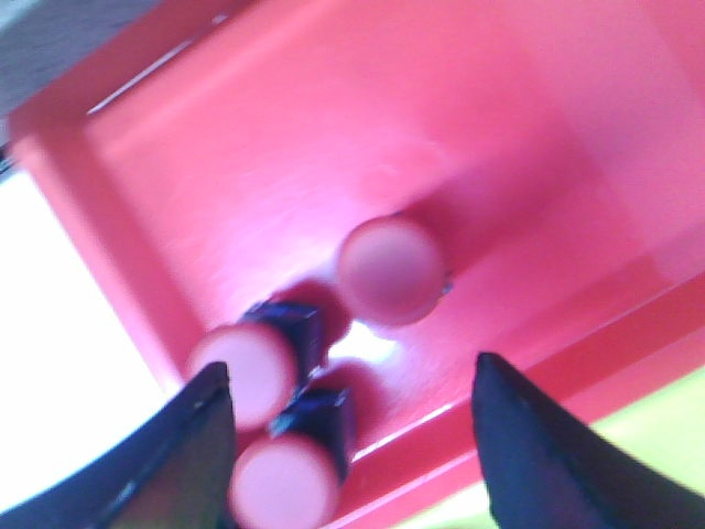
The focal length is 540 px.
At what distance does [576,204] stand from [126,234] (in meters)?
0.207

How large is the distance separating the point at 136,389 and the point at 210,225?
0.094 meters

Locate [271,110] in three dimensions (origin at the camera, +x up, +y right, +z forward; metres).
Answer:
(0.068, -0.038, 0.263)

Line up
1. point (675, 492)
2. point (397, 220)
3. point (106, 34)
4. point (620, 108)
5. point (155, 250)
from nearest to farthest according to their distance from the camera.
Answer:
point (675, 492), point (397, 220), point (106, 34), point (620, 108), point (155, 250)

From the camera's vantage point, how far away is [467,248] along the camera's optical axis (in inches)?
9.88

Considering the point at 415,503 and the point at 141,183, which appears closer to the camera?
the point at 415,503

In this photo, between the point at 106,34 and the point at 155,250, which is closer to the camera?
the point at 106,34

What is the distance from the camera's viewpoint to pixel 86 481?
0.235 ft

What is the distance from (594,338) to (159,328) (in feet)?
0.640

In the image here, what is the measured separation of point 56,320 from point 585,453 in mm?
279

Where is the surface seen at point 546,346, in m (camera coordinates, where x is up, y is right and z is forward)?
(-0.043, 0.090, 0.247)

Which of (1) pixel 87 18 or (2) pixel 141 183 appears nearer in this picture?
(1) pixel 87 18

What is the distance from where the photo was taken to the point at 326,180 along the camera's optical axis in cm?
26.0

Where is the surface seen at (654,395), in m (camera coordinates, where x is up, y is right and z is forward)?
(-0.064, 0.136, 0.243)

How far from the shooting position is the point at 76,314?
28.4cm

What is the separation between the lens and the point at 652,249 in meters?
0.239

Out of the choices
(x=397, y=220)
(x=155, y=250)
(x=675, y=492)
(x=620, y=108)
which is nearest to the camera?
(x=675, y=492)

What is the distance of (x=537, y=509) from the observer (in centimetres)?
8.2

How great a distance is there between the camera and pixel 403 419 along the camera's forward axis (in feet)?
0.849

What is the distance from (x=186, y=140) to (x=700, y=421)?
0.888 ft

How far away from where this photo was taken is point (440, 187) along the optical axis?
0.252 m

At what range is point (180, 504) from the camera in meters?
0.081

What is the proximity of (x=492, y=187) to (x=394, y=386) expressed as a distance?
104 mm
